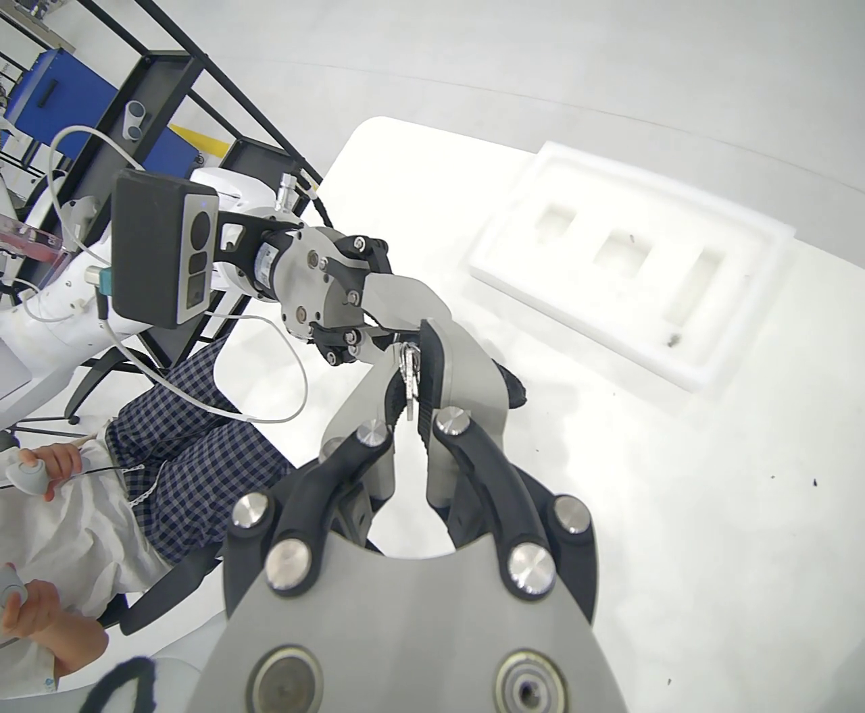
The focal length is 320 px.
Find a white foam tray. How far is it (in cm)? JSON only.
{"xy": [653, 266], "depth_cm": 36.9}
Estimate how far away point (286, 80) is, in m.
1.729
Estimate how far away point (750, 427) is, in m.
0.325
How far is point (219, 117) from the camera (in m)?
1.036
